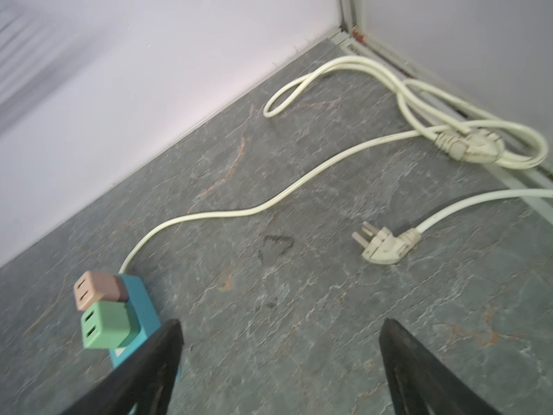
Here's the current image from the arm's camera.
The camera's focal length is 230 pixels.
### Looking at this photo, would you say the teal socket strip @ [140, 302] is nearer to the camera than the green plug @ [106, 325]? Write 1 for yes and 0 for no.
0

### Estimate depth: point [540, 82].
around 0.218 m

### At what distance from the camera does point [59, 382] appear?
around 0.338 m

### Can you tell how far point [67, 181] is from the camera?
around 0.475 m

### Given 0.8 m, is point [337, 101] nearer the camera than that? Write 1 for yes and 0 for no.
1

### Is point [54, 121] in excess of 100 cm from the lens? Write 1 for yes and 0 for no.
0

